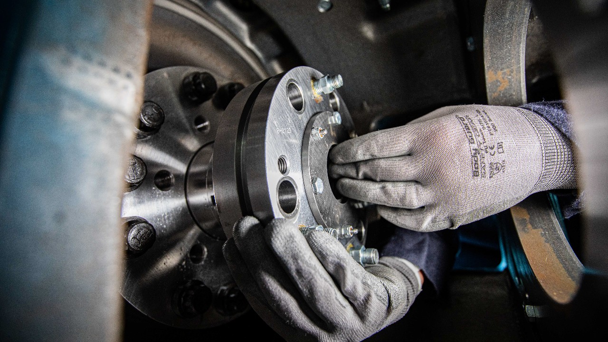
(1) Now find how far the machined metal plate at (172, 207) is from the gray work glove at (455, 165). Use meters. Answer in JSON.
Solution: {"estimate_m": 0.267}
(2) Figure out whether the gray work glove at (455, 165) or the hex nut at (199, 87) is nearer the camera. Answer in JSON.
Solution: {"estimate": "gray work glove"}
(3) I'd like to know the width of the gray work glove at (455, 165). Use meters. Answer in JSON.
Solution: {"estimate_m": 0.103}
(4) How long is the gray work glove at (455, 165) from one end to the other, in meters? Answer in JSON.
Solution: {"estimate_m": 0.213}
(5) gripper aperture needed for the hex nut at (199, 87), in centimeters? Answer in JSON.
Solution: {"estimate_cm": 3.3}
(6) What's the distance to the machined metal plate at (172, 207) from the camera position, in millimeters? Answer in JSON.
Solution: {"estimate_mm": 405}
